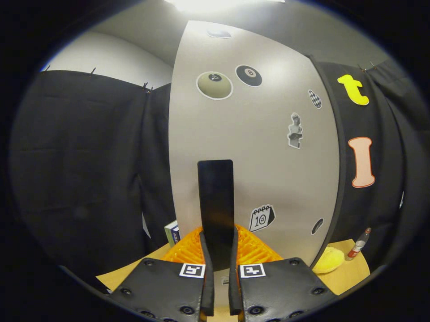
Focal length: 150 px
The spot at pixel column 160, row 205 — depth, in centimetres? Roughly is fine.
88 centimetres
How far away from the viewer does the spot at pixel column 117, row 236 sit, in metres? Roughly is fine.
0.68 metres
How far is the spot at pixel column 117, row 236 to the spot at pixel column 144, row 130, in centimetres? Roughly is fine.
89 centimetres
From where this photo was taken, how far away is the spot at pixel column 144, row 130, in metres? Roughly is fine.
0.99 metres
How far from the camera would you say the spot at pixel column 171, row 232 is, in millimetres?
536 millimetres
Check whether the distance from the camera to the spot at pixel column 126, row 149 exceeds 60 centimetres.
yes
